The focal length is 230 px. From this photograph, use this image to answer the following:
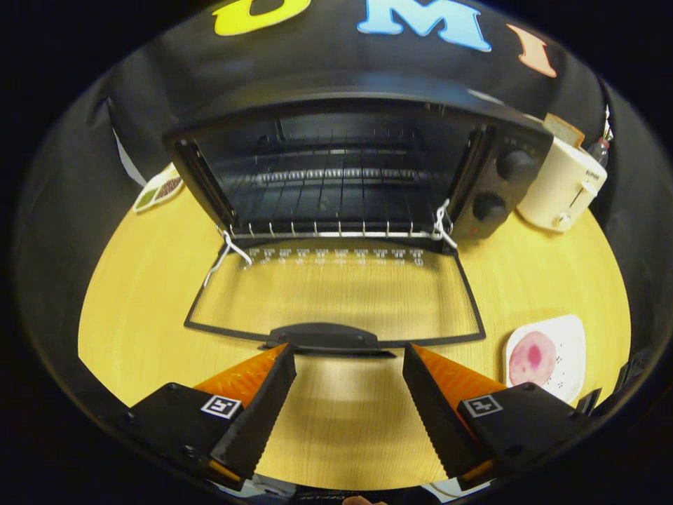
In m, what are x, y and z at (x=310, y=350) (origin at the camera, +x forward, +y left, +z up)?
(0.182, 0.024, -0.099)

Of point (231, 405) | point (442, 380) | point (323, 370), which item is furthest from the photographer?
point (323, 370)

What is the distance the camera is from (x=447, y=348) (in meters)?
0.17

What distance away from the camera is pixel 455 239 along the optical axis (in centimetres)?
24.5

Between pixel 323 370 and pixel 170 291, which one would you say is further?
pixel 170 291

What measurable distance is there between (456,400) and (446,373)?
0.03m

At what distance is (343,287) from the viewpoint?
22.8 centimetres

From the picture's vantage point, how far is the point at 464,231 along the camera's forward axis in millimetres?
227

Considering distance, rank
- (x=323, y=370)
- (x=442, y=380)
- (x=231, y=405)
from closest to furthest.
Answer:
(x=231, y=405)
(x=442, y=380)
(x=323, y=370)

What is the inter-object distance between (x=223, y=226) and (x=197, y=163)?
9.2 centimetres

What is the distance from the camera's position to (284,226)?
0.769ft

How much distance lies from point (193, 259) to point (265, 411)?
28.4 centimetres

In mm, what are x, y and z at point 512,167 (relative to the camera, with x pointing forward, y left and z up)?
(133, -146, 84)

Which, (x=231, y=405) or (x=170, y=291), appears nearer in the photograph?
(x=231, y=405)

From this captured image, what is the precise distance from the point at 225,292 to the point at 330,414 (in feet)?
0.61

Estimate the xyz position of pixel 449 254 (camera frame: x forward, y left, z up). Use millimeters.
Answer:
(238, -129, -3)

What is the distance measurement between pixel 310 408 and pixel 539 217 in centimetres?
40.3

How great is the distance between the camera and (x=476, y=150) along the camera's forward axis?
0.14m

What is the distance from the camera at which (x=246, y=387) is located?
8.5cm

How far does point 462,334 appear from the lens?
178 millimetres

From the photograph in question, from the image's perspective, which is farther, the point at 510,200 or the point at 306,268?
the point at 306,268

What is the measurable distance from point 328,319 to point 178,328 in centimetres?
18.7

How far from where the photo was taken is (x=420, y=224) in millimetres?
211
